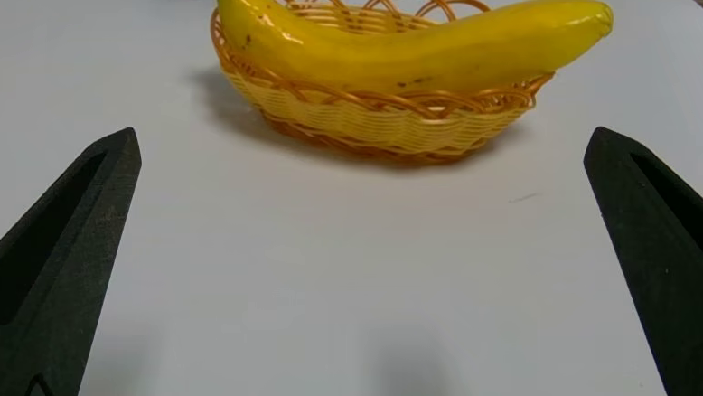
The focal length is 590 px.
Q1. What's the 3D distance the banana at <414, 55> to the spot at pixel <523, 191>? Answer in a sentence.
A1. I'd say 0.088 metres.

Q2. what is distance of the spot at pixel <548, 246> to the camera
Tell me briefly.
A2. 0.274 metres from the camera.

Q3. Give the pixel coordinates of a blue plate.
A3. No blue plate in view, so I can't say.

